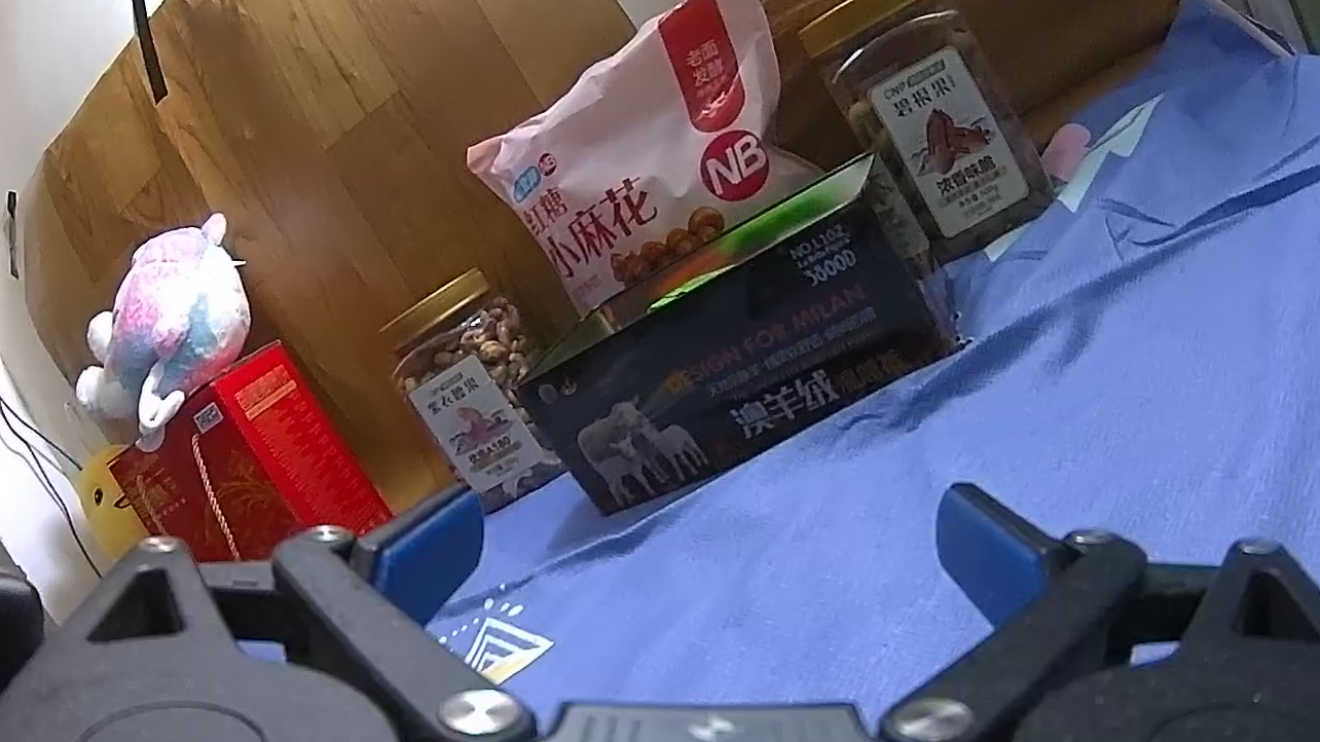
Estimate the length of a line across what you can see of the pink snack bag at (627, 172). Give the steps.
Physical size ≈ 19.9 cm
Opposite edges: (538, 241), (776, 60)
Size in the image = √((776 − 538)² + (241 − 60)²) = 299 px
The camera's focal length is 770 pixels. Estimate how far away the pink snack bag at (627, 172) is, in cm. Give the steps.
Distance from the camera = focal length × physical size / size in the image = 770 × 19.9 / 299 = 51.2 cm
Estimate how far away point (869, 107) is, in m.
0.423
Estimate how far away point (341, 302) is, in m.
0.600
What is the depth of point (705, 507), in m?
0.304
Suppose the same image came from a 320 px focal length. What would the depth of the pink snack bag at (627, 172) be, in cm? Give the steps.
Distance from the camera = focal length × physical size / size in the image = 320 × 19.9 / 299 = 21.3 cm
